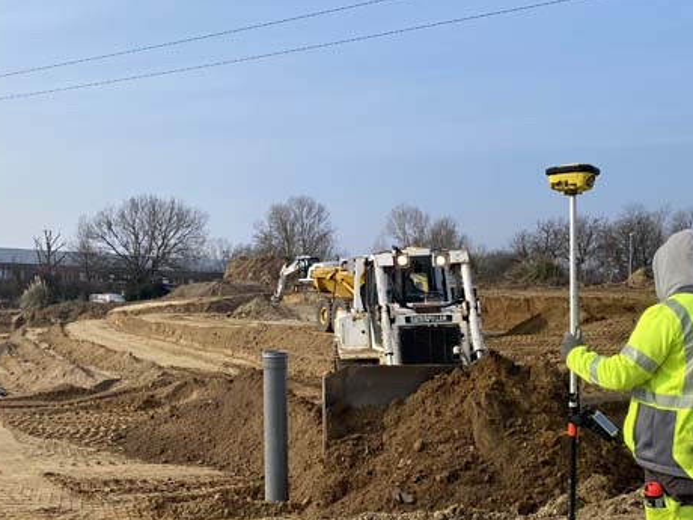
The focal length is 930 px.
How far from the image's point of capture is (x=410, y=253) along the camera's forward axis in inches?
555

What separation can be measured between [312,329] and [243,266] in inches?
1397

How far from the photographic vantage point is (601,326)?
26.9 metres

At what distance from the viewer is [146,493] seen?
1112 cm

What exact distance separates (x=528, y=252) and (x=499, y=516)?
6004cm

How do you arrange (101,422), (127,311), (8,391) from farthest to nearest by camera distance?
1. (127,311)
2. (8,391)
3. (101,422)

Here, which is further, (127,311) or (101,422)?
(127,311)

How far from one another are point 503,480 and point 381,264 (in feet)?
16.2

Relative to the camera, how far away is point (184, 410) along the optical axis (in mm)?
15368

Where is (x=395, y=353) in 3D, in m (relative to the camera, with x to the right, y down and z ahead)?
(0.66, 1.26, 12.52)

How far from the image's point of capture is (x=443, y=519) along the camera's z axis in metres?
7.80

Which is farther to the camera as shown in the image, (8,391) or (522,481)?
(8,391)

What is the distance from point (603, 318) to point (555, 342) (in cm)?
290

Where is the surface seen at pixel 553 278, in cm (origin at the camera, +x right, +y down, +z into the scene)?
(1105, 100, 5046)

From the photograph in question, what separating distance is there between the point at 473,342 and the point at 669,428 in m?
8.15

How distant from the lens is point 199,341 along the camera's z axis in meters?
34.9

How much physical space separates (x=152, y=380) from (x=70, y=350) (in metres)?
14.8

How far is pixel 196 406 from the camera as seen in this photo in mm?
15284

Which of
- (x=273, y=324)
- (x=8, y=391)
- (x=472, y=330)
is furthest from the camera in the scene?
(x=273, y=324)

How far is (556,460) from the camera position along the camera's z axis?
9.33 meters

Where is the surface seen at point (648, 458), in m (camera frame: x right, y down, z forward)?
(1.41, 0.93, 4.38)

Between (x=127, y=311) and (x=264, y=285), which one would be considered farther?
(x=264, y=285)

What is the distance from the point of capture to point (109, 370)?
96.2 feet
